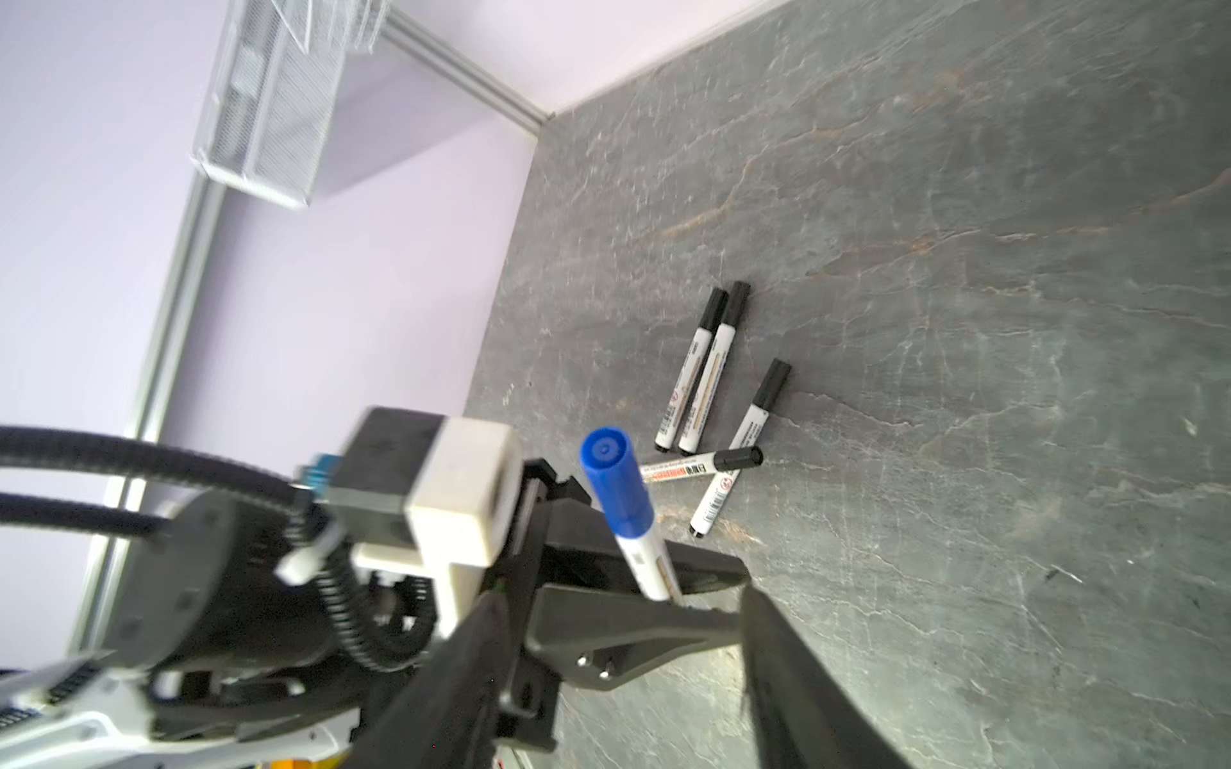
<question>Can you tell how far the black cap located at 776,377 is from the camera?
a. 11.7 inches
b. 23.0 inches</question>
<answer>a</answer>
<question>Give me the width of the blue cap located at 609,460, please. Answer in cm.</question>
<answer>1.1 centimeters</answer>
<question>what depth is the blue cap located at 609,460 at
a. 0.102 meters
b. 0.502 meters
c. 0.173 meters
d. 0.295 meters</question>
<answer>a</answer>
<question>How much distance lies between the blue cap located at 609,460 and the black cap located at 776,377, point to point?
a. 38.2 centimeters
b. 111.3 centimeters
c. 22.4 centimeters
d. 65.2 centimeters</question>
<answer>c</answer>
